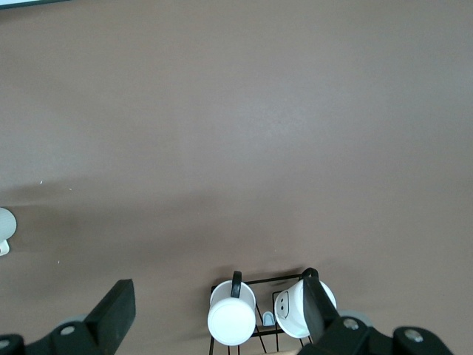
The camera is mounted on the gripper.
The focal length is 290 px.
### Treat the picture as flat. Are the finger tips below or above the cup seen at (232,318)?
above

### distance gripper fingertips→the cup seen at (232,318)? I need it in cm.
40.6

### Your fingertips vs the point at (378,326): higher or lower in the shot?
higher

